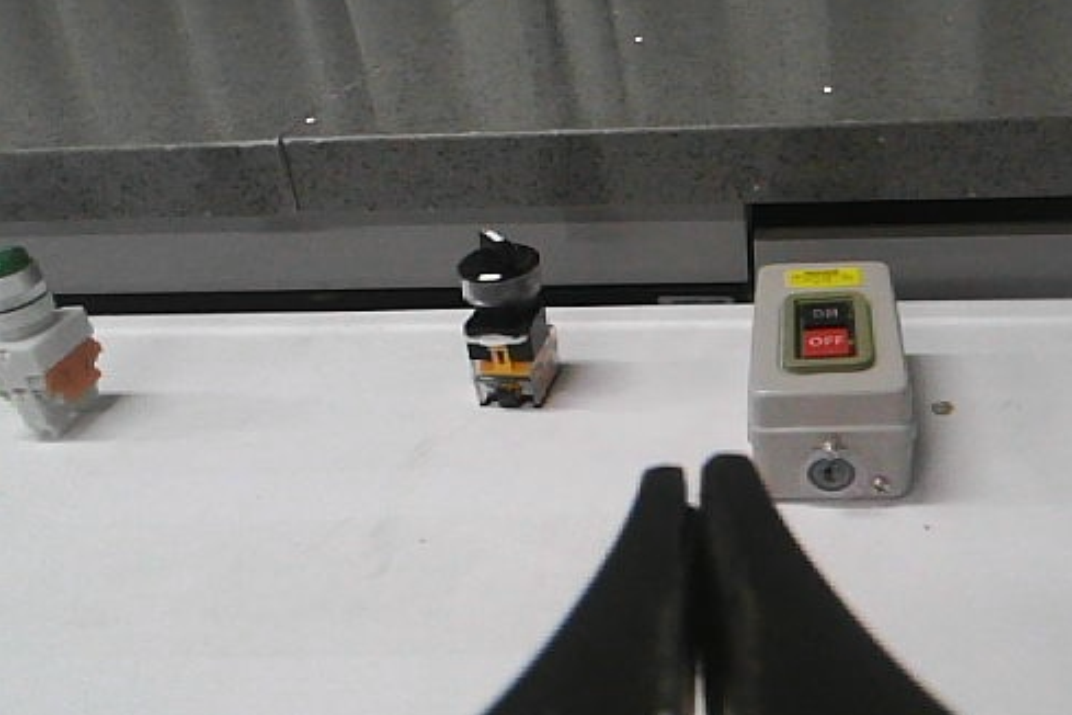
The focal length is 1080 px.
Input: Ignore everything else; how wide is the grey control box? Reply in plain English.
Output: 5.5cm or so.
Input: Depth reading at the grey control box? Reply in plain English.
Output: Roughly 38.4cm from the viewpoint.
